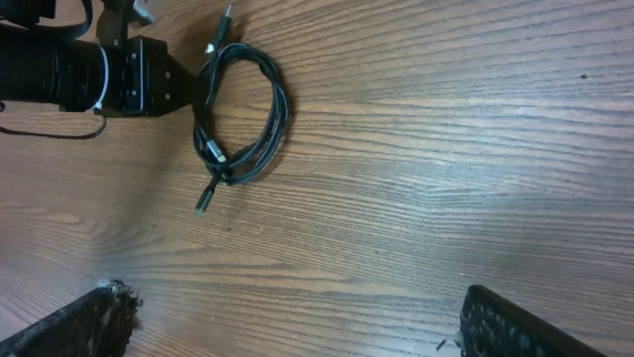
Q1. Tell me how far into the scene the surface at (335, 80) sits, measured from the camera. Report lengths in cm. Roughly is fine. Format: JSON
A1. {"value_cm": 34}

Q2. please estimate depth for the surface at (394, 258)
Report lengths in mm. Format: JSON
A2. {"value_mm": 318}

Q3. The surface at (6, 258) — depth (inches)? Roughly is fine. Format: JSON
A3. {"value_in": 25}

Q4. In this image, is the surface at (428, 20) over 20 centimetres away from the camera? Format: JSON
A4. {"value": true}

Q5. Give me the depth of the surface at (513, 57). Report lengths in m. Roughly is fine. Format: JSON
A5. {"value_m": 0.28}

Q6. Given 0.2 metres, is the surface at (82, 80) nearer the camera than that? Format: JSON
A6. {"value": false}

